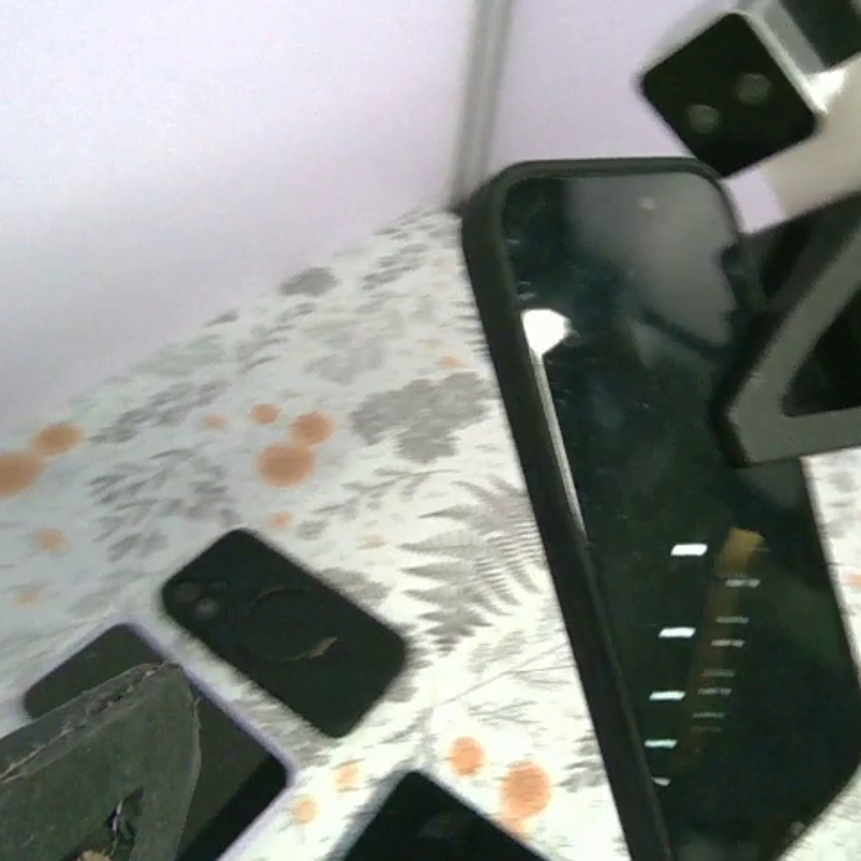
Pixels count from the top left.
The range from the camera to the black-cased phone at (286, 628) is 47.2 cm.
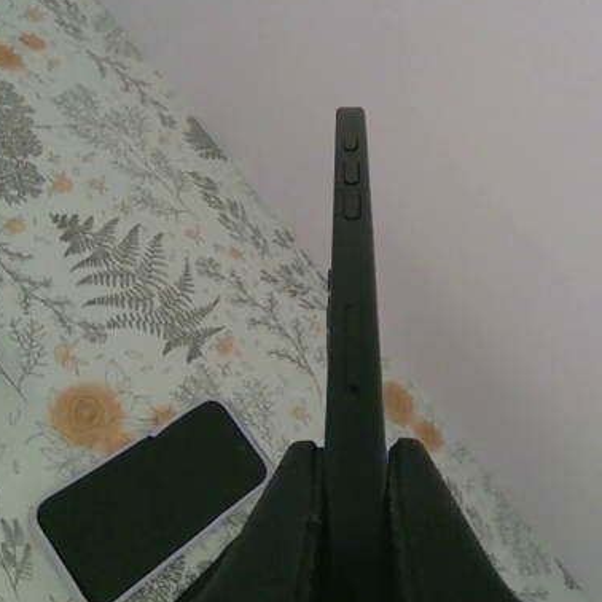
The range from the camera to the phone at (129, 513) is 41.3 cm.
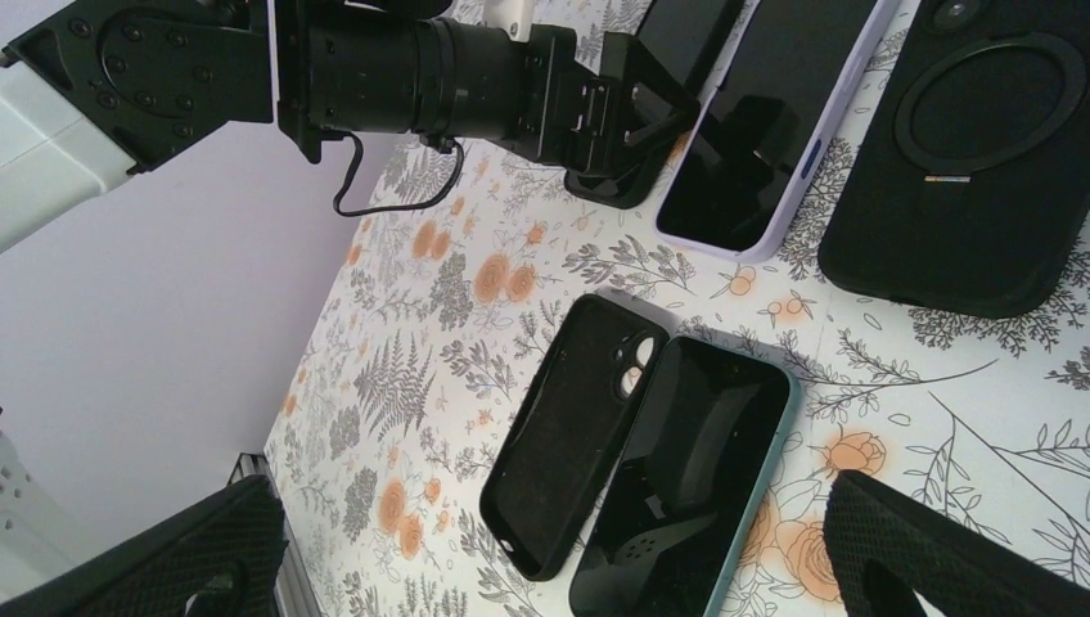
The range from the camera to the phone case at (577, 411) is 31.0 cm.
